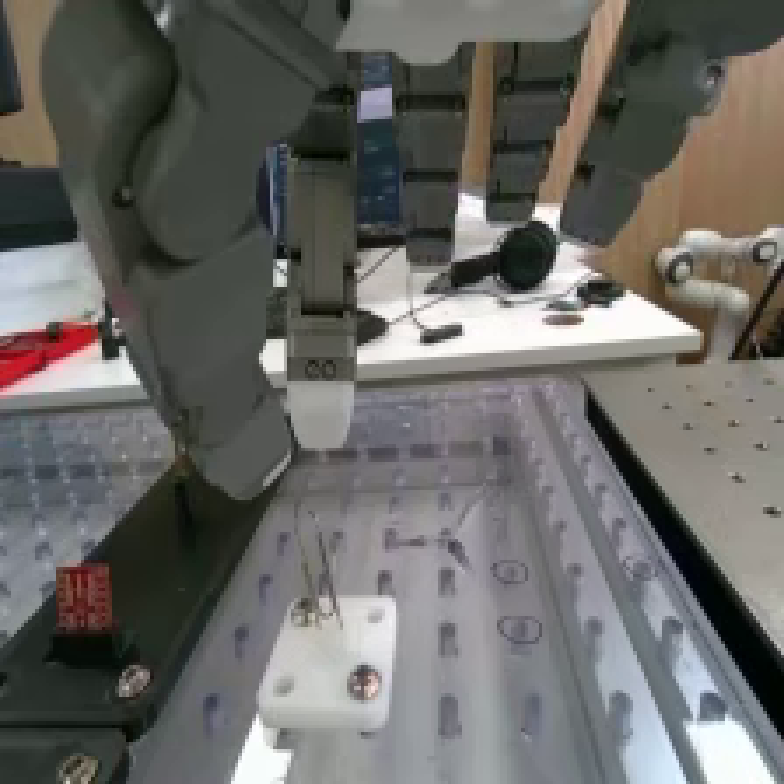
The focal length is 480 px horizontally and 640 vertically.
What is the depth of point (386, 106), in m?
0.922
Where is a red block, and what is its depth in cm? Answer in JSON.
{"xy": [85, 596], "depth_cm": 16.5}
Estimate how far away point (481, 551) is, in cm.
20.4
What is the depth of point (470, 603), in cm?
17.9
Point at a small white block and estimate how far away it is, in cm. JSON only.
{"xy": [327, 673], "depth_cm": 14.9}
